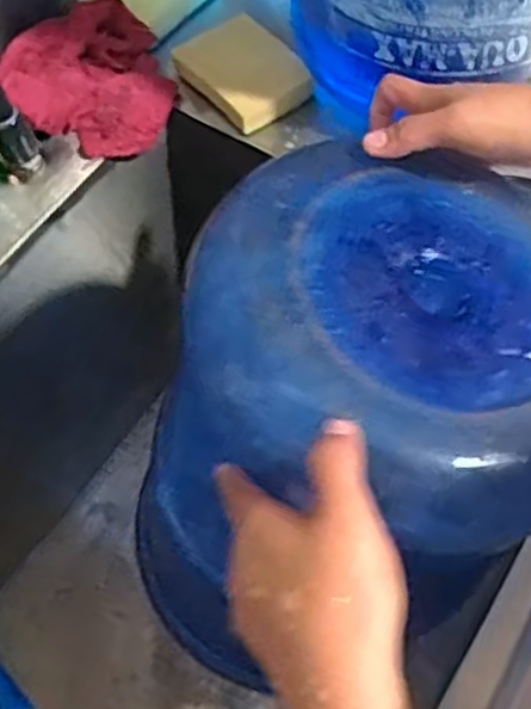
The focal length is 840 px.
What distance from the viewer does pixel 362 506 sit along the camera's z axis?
34.5 centimetres

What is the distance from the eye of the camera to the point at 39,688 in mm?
856

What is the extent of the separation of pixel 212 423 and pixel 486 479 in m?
0.14

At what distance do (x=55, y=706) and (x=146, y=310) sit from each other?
0.39 meters

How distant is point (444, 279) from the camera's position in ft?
1.49

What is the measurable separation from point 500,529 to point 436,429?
62 millimetres

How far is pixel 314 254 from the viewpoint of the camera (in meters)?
0.44

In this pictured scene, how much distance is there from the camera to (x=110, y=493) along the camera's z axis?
3.071 ft

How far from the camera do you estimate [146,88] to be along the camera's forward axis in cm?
68.7

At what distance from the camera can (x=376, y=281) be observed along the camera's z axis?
43.9 cm

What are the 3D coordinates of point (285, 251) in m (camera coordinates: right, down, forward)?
(0.011, -0.054, 0.434)

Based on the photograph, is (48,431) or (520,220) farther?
(48,431)

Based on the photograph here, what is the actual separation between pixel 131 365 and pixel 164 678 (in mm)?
321

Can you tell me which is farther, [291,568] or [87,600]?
[87,600]

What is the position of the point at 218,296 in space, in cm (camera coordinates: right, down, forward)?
(-2.2, -3.0, 43.2)

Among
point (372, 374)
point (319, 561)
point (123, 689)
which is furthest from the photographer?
point (123, 689)

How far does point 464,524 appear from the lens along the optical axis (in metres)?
0.40

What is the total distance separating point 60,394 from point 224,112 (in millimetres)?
394

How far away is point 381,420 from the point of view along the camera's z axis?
0.40 m

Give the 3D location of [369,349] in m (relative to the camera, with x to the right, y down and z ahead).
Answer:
(0.052, -0.003, 0.411)

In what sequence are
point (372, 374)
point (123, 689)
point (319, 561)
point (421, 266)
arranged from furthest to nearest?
point (123, 689) > point (421, 266) > point (372, 374) > point (319, 561)

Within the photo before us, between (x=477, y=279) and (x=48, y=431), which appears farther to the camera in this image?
(x=48, y=431)

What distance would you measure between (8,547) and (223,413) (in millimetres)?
582
